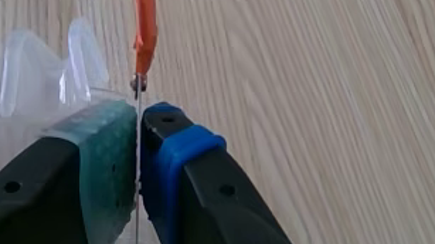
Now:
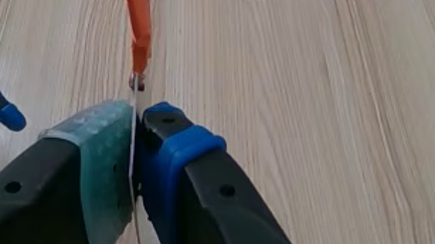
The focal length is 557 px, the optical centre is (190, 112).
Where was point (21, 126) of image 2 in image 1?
out of view
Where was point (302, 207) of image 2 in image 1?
[277, 21]
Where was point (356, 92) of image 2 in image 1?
out of view
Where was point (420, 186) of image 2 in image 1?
out of view
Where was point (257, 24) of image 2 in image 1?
out of view
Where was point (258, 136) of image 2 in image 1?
out of view
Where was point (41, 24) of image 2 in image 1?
out of view
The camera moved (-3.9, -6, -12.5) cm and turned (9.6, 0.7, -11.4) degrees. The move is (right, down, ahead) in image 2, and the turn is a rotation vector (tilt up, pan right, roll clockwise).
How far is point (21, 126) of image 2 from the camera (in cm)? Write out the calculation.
Match in image 1: out of view, so can't triangulate
Estimated depth ≈ 34.8 cm
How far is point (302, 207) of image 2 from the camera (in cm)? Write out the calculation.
Match in image 1: (277, 21)
Lens distortion: small
Corrected for the turn = (277, 21) rotated by (-9.6, -0.7, 11.4) degrees = (276, 133)
Parallax in y = 133 - 207 = -74 px
Pixels from centre = 133 - 112 = 21 px
Depth = (focal length * move down - pixels from centre * move ahead) / parallax = (557 * (-6) - 21 * (-12.5)) / (-74) = (-3342 - (-262.5)) / (-74) = -3079.5 / (-74) = 41.6 cm
